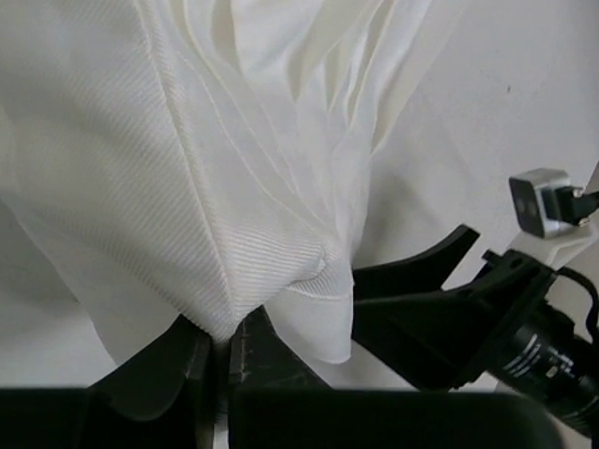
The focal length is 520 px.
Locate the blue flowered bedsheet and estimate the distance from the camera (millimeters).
not in view
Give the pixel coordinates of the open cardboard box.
not in this picture
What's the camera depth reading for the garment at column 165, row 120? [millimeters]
118
